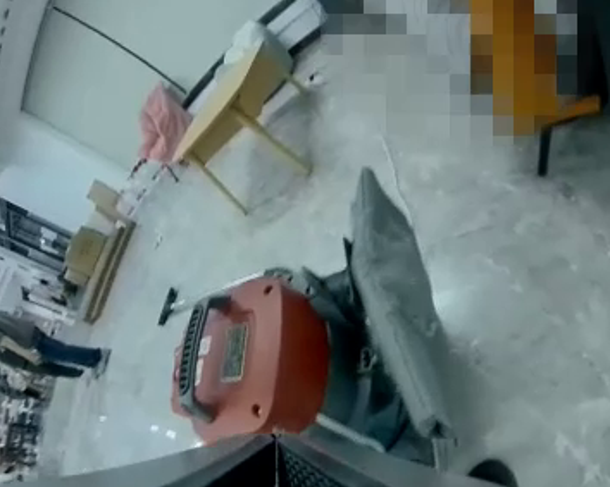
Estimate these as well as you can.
Seen from the camera, the spot at [43, 398] lies at a depth of 280 cm.
Relative to the camera, the spot at [157, 336] is deeper than the spot at [228, 332] by 114 cm.
From the lens, the spot at [185, 317] is about 128 cm away.
Relative to the camera, the spot at [309, 281] sits at a depth of 28 cm.
In this image, the depth of the spot at [188, 197] is roughly 239 cm.
In this image, the depth of the spot at [114, 100] is roughly 286 cm.
A string stretched from the spot at [43, 398] to the spot at [228, 332] would measure 588 cm.
